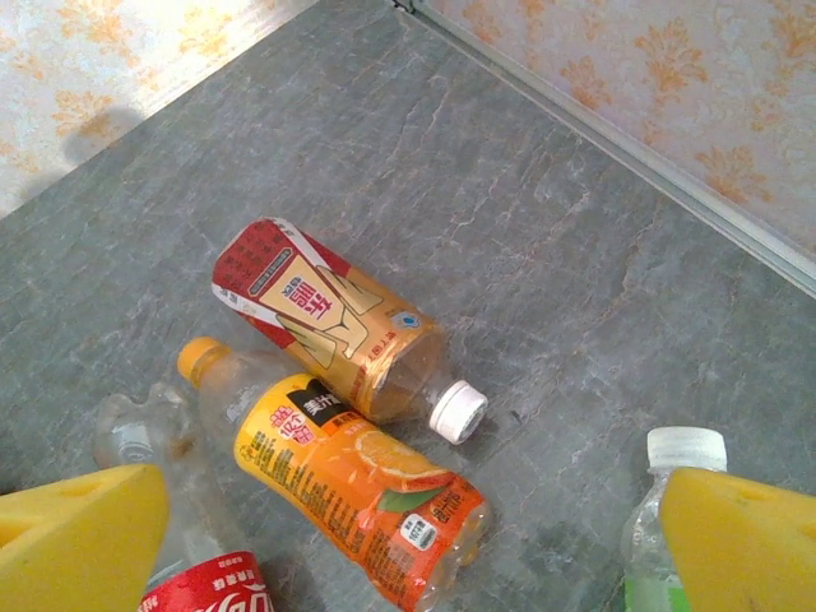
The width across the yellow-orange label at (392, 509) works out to 53 millimetres.
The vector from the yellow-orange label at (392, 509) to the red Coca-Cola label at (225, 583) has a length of 94 millimetres.
